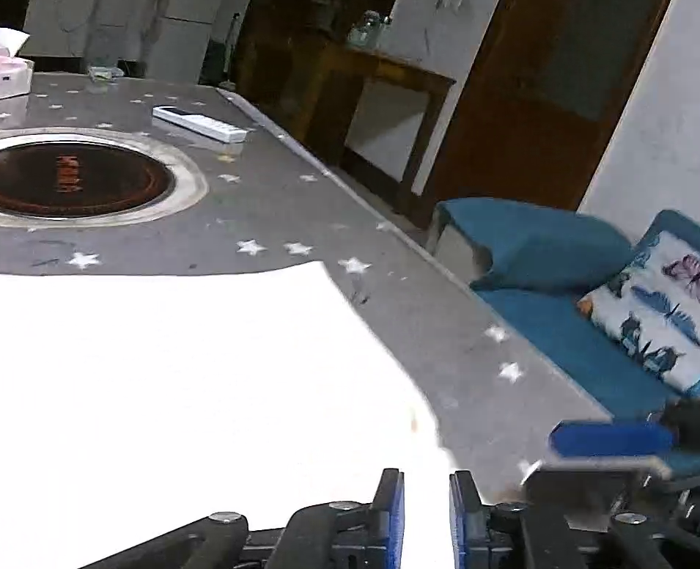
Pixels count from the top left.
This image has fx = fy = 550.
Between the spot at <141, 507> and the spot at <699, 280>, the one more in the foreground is the spot at <141, 507>.
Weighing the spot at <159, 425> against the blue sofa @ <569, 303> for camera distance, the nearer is the spot at <159, 425>.
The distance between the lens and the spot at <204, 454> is 234 millimetres.
